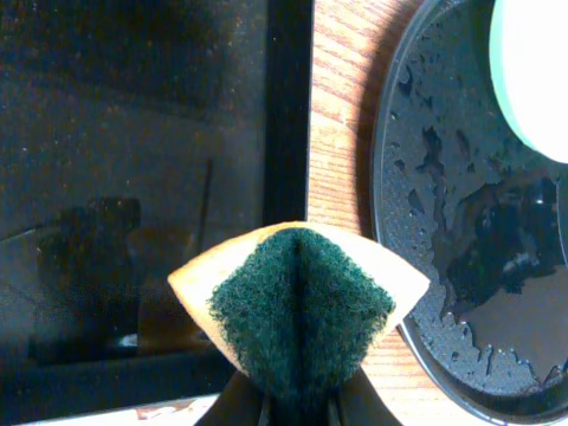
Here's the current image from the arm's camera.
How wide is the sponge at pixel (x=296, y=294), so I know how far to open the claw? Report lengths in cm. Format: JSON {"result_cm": 3.4}
